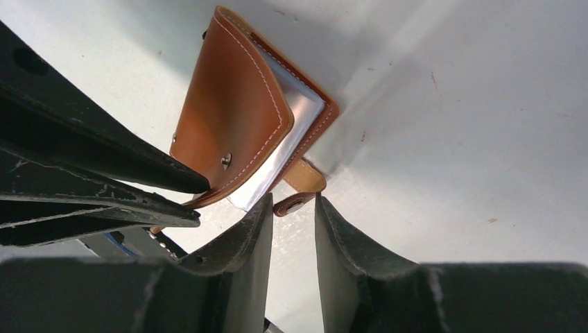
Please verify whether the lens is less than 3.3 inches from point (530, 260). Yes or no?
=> no
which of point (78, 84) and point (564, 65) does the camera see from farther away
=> point (78, 84)
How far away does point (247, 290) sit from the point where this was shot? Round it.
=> 3 inches
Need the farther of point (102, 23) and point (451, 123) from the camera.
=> point (102, 23)
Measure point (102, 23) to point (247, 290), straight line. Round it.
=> 8 inches
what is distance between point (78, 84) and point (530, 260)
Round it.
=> 12 inches
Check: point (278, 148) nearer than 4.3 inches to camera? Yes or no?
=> no
